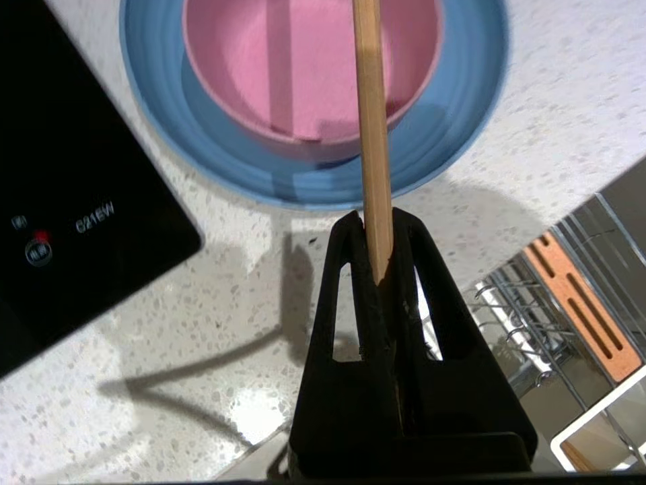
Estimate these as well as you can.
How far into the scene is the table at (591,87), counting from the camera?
25.7 cm.
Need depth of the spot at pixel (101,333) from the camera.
23.1 cm.
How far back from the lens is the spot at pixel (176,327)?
23.2 cm.
